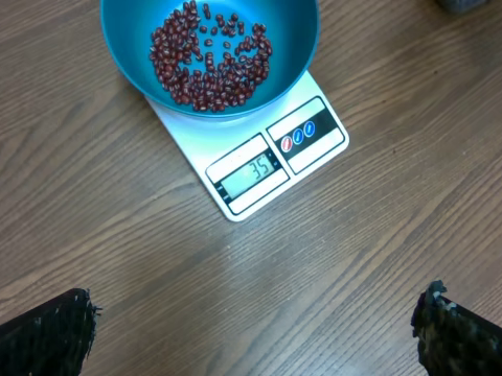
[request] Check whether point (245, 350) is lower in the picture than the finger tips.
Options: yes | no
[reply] yes
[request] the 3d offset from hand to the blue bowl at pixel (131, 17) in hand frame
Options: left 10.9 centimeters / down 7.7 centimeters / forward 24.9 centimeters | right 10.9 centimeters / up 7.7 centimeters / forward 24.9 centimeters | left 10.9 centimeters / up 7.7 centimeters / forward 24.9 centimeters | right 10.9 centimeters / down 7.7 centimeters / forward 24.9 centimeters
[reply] left 10.9 centimeters / up 7.7 centimeters / forward 24.9 centimeters
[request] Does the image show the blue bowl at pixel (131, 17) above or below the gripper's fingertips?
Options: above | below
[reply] above
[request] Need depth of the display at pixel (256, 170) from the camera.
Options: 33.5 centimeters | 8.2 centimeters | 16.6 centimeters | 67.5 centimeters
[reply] 33.5 centimeters
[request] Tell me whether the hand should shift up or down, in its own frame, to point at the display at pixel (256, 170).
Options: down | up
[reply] down
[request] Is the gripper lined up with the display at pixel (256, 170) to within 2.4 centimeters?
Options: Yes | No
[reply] No
